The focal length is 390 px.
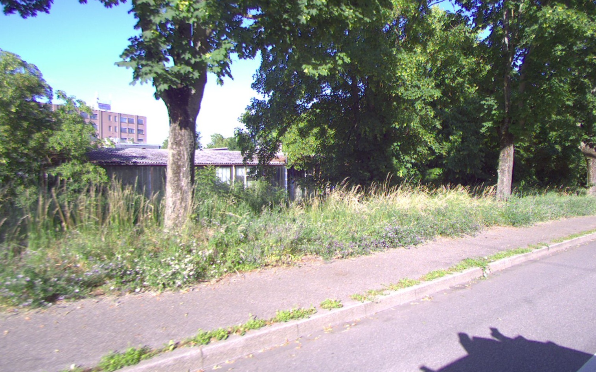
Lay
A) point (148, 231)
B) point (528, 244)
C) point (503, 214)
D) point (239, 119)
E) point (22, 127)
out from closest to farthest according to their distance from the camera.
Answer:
point (148, 231) → point (528, 244) → point (503, 214) → point (239, 119) → point (22, 127)

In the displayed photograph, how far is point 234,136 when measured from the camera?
15.9 meters

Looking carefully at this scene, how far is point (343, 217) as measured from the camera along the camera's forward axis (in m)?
8.69

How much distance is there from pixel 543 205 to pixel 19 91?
25799 millimetres

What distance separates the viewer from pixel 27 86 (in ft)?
70.4

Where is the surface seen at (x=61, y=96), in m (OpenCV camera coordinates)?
(-13.49, -4.95, 22.64)

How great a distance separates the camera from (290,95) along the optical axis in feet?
46.1

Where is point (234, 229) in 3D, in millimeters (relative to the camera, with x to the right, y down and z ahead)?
(-1057, 698, 6599)

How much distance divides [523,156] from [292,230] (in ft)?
93.6

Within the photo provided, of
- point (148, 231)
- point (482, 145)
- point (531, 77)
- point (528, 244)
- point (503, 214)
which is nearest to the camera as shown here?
point (148, 231)

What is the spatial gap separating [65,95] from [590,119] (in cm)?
3002

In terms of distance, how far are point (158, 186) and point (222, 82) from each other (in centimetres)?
2299

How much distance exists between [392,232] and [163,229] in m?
4.10

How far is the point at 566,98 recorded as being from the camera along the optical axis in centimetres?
1409

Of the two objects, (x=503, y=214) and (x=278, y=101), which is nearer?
(x=503, y=214)

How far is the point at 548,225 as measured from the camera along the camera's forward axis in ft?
35.7

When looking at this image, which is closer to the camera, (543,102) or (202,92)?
(202,92)

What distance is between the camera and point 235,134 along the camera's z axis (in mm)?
15552

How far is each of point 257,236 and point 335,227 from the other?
7.11ft

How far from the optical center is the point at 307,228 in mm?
7071

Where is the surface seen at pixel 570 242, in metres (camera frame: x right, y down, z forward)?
(6.35, 1.26, 8.93)

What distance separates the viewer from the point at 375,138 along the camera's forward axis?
15.2 meters

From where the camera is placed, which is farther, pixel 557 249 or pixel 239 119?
pixel 239 119
